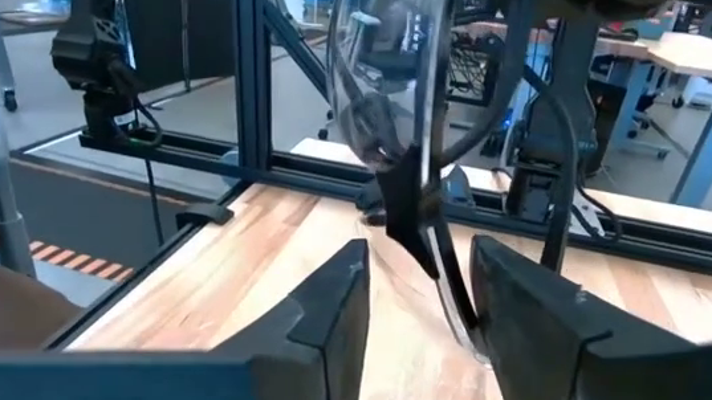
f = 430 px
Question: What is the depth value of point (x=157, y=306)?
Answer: Roughly 37.8 centimeters

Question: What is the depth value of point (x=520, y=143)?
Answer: Roughly 47.5 centimeters

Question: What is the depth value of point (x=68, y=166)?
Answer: Roughly 211.1 centimeters

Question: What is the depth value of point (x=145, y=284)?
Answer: Roughly 40.2 centimeters

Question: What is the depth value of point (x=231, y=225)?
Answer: Roughly 49.5 centimeters

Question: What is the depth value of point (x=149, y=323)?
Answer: Roughly 36.0 centimeters

